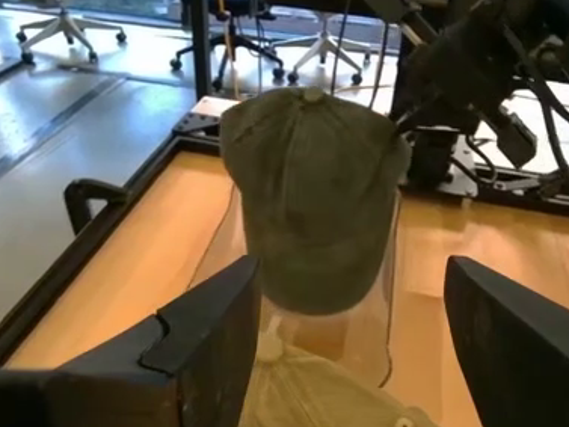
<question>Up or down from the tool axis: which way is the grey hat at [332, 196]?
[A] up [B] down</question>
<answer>B</answer>
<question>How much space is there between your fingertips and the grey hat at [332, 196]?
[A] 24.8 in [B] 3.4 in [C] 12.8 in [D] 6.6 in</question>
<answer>C</answer>
